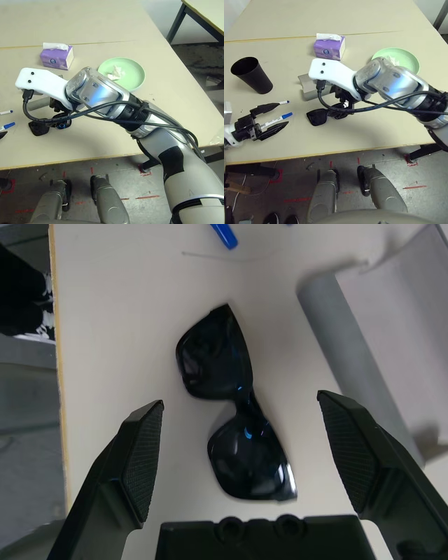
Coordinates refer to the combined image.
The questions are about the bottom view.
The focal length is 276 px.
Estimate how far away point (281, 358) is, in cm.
21.0
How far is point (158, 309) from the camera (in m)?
0.211
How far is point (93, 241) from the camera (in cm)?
21.6
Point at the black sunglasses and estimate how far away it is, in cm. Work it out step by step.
Pixel: (213, 360)
Edge pixels: (199, 322), (263, 499)
Size in pixels = √((263 − 199)² + (499 − 322)²) = 188 px
Real size ≈ 12.8 cm
Distance = focal length × real size ÷ size in pixels = 276 × 12.8 ÷ 188 = 18.8 cm
